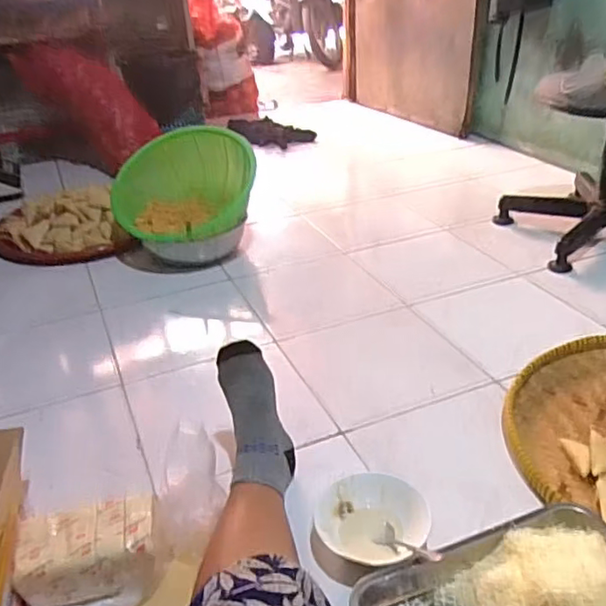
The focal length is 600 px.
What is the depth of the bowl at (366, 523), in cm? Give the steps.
Endpoints: (312, 521), (431, 521)
Physical size ≈ 15.5 cm
Apparent size = 431 - 312 = 119 px
Depth = focal length × physical size / apparent size = 600 × 15.5 / 119 = 78.2 cm
